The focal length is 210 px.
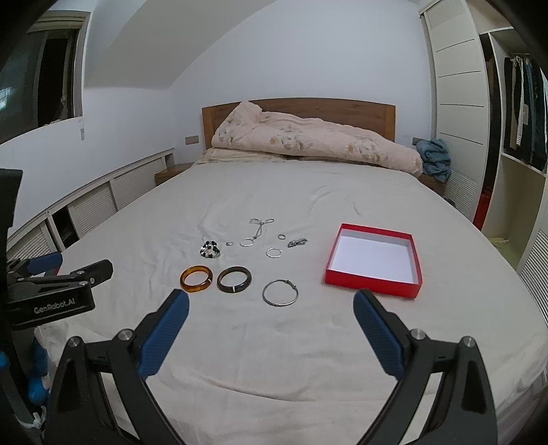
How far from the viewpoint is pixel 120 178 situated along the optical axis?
1.38 metres

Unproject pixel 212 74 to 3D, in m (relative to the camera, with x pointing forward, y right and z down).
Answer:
(1.570, -0.567, -1.511)

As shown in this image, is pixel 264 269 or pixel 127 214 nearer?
pixel 264 269

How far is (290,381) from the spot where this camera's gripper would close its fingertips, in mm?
209

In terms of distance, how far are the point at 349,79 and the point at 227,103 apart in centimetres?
114.2

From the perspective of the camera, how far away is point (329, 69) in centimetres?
139.1

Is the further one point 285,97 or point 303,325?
point 285,97

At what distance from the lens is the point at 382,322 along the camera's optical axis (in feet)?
0.25

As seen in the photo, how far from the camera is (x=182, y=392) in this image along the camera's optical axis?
215 mm

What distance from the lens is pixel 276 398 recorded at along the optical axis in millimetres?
216

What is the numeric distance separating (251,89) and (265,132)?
58.4cm

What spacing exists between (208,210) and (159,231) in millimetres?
202

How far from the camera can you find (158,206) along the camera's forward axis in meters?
0.85

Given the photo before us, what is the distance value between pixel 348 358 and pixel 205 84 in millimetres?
2263

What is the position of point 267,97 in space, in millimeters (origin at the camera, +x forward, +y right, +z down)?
(1629, -37, -1199)

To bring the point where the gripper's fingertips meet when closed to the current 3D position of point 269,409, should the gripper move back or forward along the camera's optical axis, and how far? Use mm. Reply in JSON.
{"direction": "forward", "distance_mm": 71}

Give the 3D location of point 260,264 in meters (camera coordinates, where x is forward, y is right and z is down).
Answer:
(0.478, -0.026, 0.078)

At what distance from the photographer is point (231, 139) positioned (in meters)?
1.51

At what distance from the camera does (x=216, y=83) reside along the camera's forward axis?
162.0cm

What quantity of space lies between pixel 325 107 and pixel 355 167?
708 millimetres

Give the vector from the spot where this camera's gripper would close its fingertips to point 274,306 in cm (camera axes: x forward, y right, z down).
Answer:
(23.9, 0.5, 10.3)

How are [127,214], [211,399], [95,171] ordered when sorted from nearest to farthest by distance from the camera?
[211,399] → [127,214] → [95,171]

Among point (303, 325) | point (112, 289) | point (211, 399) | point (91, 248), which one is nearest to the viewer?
point (211, 399)

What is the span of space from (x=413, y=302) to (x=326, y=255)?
0.23 metres

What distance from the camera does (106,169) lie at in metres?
1.20

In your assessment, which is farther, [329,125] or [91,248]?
[329,125]

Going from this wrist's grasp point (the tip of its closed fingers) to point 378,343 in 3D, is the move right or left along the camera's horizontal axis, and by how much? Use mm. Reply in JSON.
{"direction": "right", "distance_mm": 47}
